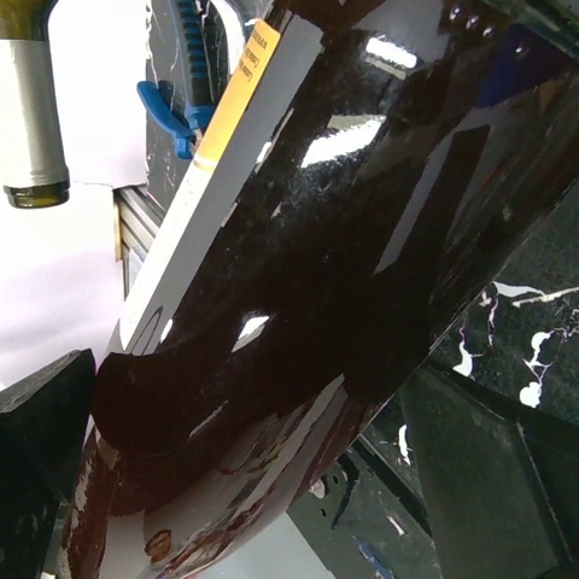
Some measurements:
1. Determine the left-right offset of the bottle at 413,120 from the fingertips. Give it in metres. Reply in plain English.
Probably 0.026 m to the right.
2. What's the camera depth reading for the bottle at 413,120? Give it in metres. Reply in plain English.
It's 0.082 m away.
